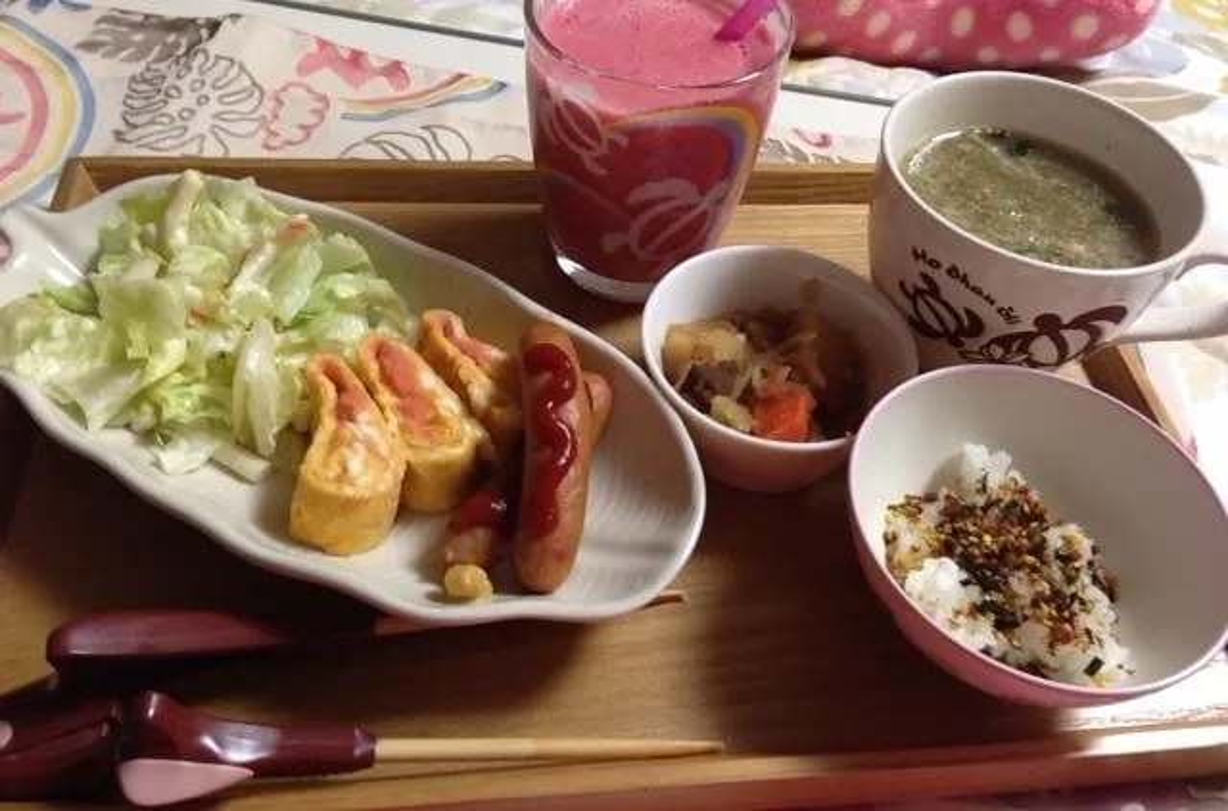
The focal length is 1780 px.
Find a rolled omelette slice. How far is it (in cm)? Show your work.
Position in the image: (346, 464)
Edges: (340, 357), (348, 553)
Span in the image = √((348 − 340)² + (553 − 357)²) = 196 px
Real span ≈ 6.3 cm
Depth = focal length × real span / span in the image = 1780 × 6.3 / 196 = 57.2 cm
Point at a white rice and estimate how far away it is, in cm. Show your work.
Position in the image: (1010, 576)
Edges: (906, 497), (1123, 677)
Span in the image = √((1123 − 906)² + (677 − 497)²) = 282 px
Real span ≈ 9.2 cm
Depth = focal length × real span / span in the image = 1780 × 9.2 / 282 = 58.1 cm
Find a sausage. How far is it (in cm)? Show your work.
Position in the image: (553, 457)
Edges: (547, 591), (557, 326)
Span in the image = √((557 − 547)² + (591 − 326)²) = 265 px
Real span ≈ 8.5 cm
Depth = focal length × real span / span in the image = 1780 × 8.5 / 265 = 57.1 cm
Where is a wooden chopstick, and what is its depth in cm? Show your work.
Position in the image: (534, 750)
Edges: (377, 750), (722, 746)
Span in the image = √((722 − 377)² + (750 − 746)²) = 345 px
Real span ≈ 10.4 cm
Depth = focal length × real span / span in the image = 1780 × 10.4 / 345 = 53.7 cm
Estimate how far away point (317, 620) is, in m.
0.55
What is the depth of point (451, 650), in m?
0.57
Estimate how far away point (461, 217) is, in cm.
71.5
